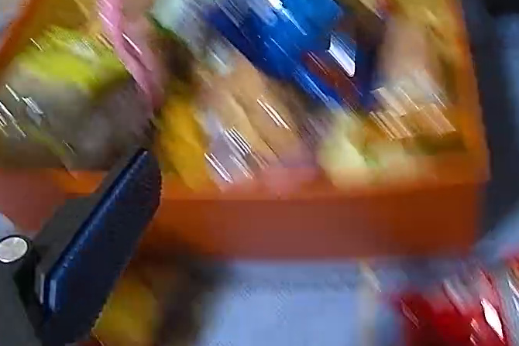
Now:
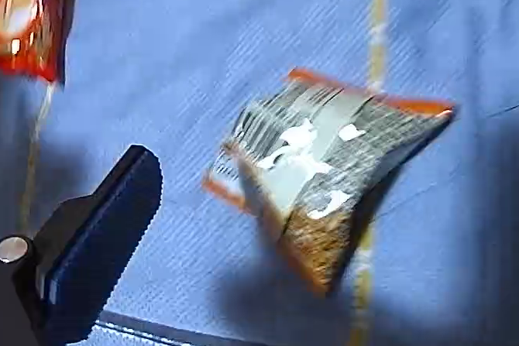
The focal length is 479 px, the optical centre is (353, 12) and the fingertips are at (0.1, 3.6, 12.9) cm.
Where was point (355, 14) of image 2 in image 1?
[348, 330]
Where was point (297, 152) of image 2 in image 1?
out of view
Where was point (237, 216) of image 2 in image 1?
out of view
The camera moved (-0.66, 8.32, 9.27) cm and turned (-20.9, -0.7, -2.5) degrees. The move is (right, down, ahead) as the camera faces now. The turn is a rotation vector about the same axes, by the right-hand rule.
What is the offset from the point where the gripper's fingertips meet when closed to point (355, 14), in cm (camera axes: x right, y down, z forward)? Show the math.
In image 1: (348, 330)
Lens distortion: too large to triangulate
Depth ≈ 17.7 cm
Right of the camera = (x − centre x) × depth / focal length = (355 − 353) × 17.7 / 479 = 0.1 cm
Down from the camera = (y − centre y) × depth / focal length = (14 − 12) × 17.7 / 479 = 0.1 cm
From the fingertips = (right, down, depth) − fingertips = (0.1, 0.1, 17.7) − (0.1, 3.6, 12.9) = (0.0, -3.5, 4.8) cm
Would closing now pinch that exact spot? no
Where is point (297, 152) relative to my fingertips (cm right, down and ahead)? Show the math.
In image 1: out of view, so can't triangulate
Depth ≈ 14.0 cm
Right of the camera = (x − centre x) × depth / focal length = (297 − 353) × 14.0 / 479 = -1.6 cm
Down from the camera = (y − centre y) × depth / focal length = (152 − 12) × 14.0 / 479 = 4.1 cm
From the fingertips = (right, down, depth) − fingertips = (-1.6, 4.1, 14.0) − (0.1, 3.6, 12.9) = (-1.7, 0.5, 1.1) cm
Would closing now pinch that exact spot? maybe
